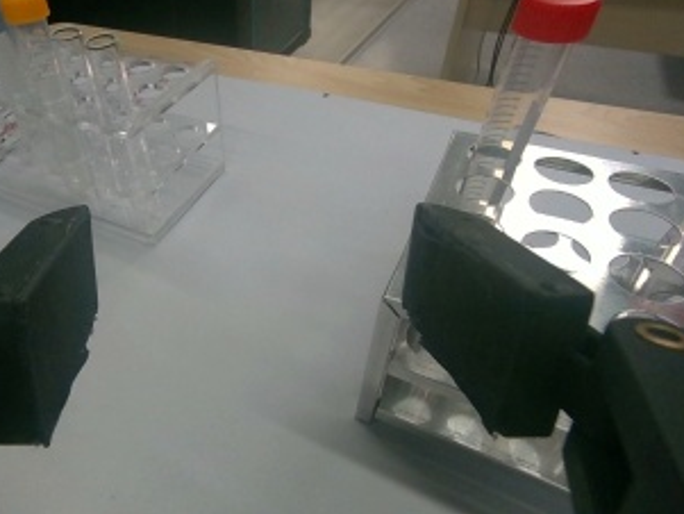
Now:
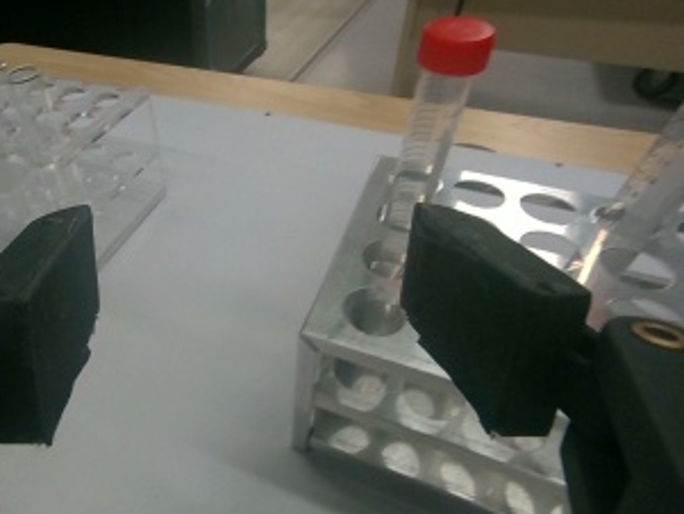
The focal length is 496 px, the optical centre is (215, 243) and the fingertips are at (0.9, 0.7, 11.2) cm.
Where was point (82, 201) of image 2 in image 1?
[146, 173]
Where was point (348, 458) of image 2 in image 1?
[415, 430]
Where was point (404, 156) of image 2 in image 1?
[485, 130]
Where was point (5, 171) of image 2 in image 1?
[71, 141]
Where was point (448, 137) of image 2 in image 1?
[536, 111]
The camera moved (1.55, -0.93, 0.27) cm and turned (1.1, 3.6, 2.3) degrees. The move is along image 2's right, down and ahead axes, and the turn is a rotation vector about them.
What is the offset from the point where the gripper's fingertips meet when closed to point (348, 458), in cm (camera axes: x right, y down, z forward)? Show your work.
Same point in image 1: (415, 430)
Lens distortion: small
With the camera's turn undone = (415, 430) rotated by (-1.1, -3.6, -2.3) degrees = (388, 429)
Shift in x = 388 − 348 = 40 px
Pixels from centre = 388 − 215 = 173 px
Depth = (focal length × move right − pixels from centre × move ahead) / shift = (496 × 1.55 − 173 × 0.27) / 40 = (768.8 − 46.71) / 40 = 722.09 / 40 = 18.1 cm
Right of the camera = (x − centre x) × depth / focal length = (348 − 215) × 18.1 / 496 = 4.9 cm
Down from the camera = (y − centre y) × depth / focal length = (458 − 243) × 18.1 / 496 = 7.8 cm
From the fingertips = (right, down, depth) − fingertips = (4.9, 7.8, 18.1) − (0.9, 0.7, 11.2) = (4.0, 7.1, 6.9) cm
Would the fingertips close on that exact spot? no
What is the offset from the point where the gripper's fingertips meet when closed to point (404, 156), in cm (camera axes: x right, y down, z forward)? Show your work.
Same point in image 1: (485, 130)
Lens distortion: small
With the camera's turn undone = (485, 130) rotated by (-1.1, -3.6, -2.3) degrees = (441, 134)
Shift in x = 441 − 404 = 37 px
Pixels from centre = 441 − 215 = 226 px
Depth = (focal length × move right − pixels from centre × move ahead) / shift = (496 × 1.55 − 226 × 0.27) / 37 = (768.8 − 61.02) / 37 = 707.78 / 37 = 19.1 cm
Right of the camera = (x − centre x) × depth / focal length = (404 − 215) × 19.1 / 496 = 7.3 cm
Down from the camera = (y − centre y) × depth / focal length = (156 − 243) × 19.1 / 496 = -3.4 cm
From the fingertips = (right, down, depth) − fingertips = (7.3, -3.4, 19.1) − (0.9, 0.7, 11.2) = (6.4, -4.1, 7.9) cm
Would the fingertips close on that exact spot? no
